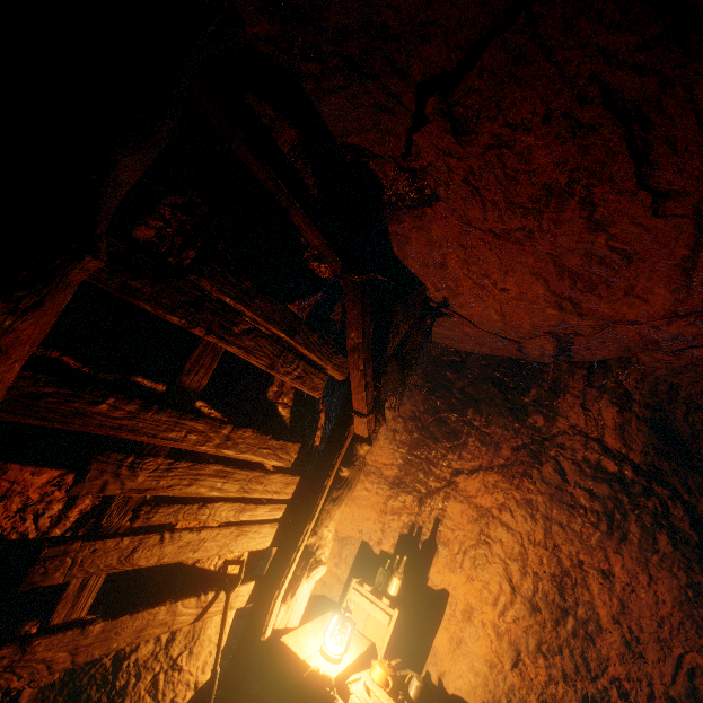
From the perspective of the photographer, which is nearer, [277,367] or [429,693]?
[277,367]

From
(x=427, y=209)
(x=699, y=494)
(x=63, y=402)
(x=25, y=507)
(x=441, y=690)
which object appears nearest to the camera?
(x=63, y=402)

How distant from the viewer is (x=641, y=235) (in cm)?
221

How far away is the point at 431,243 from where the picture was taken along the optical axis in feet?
11.2

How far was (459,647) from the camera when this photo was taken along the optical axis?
429cm

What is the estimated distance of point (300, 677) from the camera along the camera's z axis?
3293mm

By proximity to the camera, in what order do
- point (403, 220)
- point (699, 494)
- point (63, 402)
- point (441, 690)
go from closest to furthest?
point (63, 402), point (403, 220), point (699, 494), point (441, 690)

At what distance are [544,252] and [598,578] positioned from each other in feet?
12.2

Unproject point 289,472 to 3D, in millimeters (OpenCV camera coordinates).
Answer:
(-641, 1247, 3741)

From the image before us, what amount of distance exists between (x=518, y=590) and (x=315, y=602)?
276 cm

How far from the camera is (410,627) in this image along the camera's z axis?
4777mm

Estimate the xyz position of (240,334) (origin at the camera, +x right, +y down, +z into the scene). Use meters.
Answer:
(-0.77, -0.12, 2.54)

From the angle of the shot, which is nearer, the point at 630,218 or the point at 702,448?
the point at 630,218

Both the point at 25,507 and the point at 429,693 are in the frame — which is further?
the point at 429,693

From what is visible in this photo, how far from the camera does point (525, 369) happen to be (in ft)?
17.1

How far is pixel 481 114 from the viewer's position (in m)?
1.95

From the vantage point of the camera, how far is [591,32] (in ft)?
4.86

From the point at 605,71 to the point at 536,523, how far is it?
4.48 meters

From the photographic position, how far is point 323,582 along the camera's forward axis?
208 inches

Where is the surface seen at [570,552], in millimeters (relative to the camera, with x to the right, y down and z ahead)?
(2533, 2327, 4170)

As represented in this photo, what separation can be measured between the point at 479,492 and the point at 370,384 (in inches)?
100

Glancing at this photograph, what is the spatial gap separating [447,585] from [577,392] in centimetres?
300

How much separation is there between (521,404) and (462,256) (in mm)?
2747
